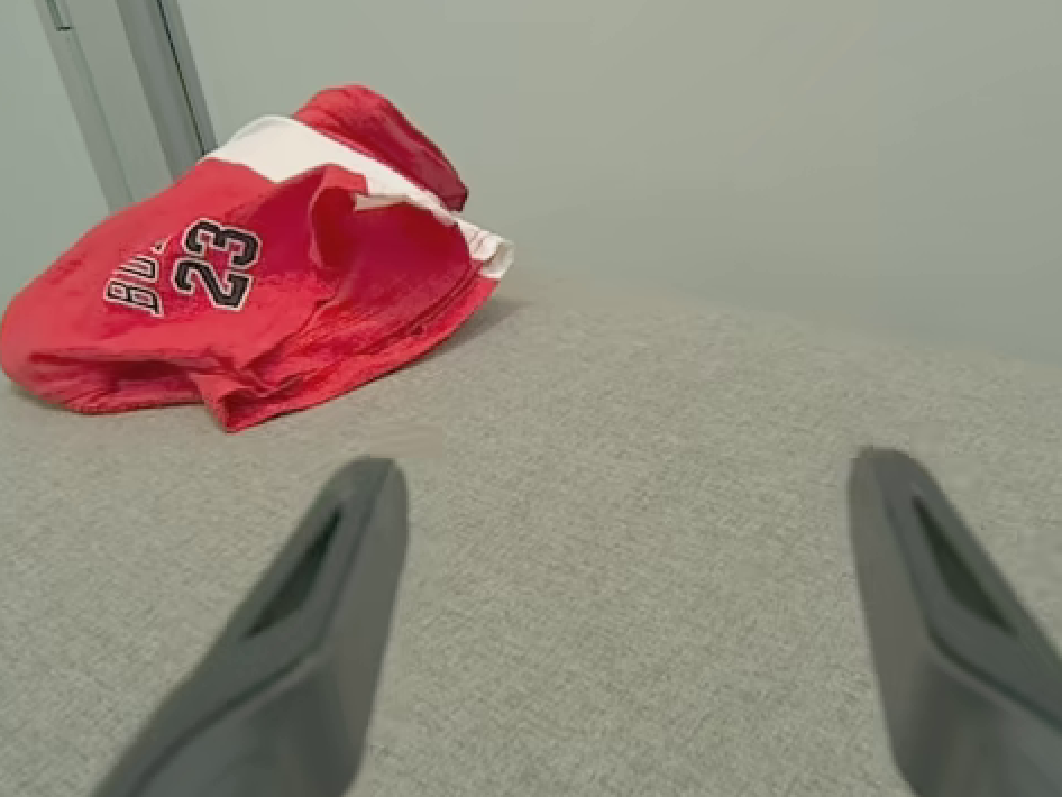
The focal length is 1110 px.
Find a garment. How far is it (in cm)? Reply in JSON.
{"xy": [290, 272], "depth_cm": 48.9}
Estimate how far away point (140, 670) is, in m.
0.314
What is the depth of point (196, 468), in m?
0.411
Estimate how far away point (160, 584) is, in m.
0.348
